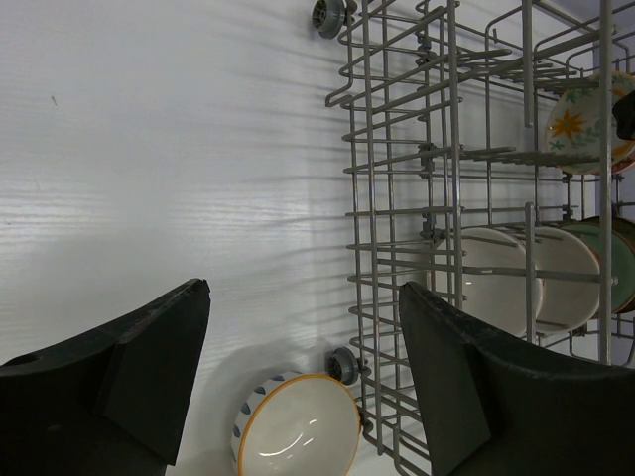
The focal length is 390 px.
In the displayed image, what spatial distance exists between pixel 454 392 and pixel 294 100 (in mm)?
323

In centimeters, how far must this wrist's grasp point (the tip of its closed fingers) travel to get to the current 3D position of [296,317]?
21.9

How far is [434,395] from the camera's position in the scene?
0.10 m

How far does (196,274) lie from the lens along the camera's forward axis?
0.31 m

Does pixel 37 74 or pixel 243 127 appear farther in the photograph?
pixel 243 127

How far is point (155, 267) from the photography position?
0.970 feet

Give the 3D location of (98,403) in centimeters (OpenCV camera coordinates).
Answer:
(-4.3, 3.1, 7.5)

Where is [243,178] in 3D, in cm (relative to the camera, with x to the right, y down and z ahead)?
(-6.6, -5.5, 33.3)

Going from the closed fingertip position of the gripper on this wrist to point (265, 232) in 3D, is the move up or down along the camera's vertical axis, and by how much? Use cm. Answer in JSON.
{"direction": "up", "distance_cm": 2.6}

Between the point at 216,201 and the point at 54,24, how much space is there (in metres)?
0.16

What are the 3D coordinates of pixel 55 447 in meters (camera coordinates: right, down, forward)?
(-0.045, 0.035, 0.066)

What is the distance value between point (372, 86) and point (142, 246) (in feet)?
0.90

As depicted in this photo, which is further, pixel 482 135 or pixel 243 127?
pixel 482 135

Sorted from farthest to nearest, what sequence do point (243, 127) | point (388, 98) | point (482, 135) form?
point (482, 135)
point (388, 98)
point (243, 127)

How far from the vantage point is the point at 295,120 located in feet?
1.18

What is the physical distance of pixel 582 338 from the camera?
61.8 centimetres

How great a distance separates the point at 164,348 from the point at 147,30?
0.919 feet

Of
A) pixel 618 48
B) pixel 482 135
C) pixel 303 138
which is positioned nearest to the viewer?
pixel 303 138

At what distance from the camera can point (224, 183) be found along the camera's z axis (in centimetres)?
32.5

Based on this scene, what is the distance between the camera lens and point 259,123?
34.1 cm

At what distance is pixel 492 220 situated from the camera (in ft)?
1.65

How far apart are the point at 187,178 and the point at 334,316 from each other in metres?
0.19

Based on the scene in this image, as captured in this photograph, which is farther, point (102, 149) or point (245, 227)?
point (245, 227)

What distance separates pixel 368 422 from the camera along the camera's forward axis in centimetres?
37.2

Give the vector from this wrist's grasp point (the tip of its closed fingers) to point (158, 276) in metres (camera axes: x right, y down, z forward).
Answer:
(-0.119, 0.009, 0.148)

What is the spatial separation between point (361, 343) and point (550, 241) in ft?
0.75

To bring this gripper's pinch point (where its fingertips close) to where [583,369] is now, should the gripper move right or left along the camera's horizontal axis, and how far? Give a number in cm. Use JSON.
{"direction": "right", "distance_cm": 4.8}
